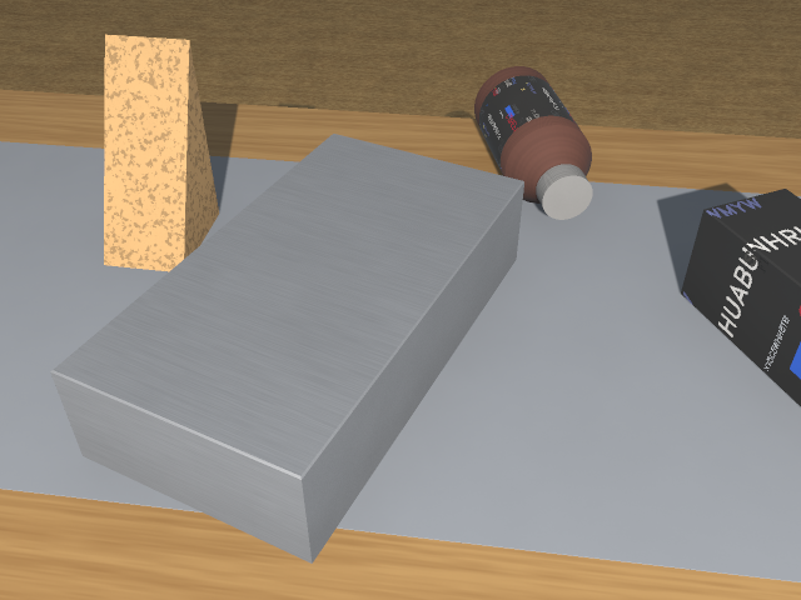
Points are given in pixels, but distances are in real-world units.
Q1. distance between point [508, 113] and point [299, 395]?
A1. 27.0 cm

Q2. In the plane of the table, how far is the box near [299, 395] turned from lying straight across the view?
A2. 63 degrees

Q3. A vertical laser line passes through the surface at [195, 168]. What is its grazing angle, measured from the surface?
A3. 0 degrees

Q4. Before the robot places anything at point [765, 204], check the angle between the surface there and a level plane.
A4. 0 degrees

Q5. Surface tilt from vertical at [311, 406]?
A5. 90 degrees

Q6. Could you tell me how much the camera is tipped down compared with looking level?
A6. 40 degrees

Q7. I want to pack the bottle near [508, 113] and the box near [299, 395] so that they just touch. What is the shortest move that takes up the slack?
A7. 2.6 cm

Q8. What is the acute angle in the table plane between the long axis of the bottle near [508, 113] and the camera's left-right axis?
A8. 81 degrees

